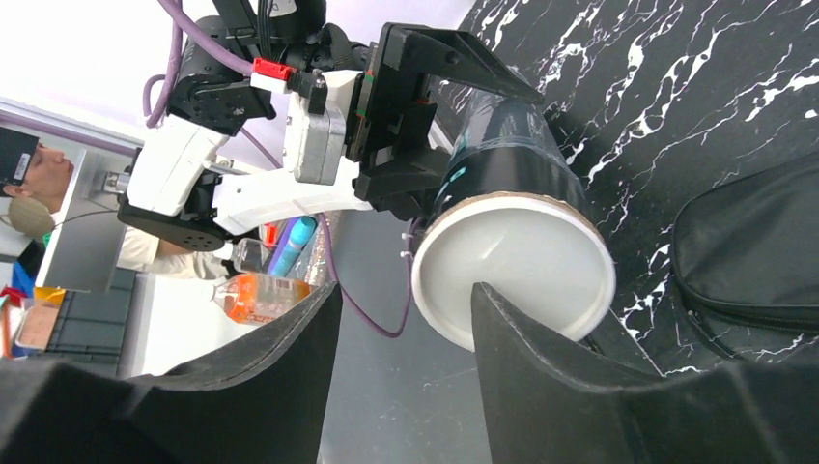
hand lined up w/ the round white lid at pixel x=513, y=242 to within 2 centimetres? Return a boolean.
false
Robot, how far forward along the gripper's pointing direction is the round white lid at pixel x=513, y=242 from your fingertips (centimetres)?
about 0.6 centimetres
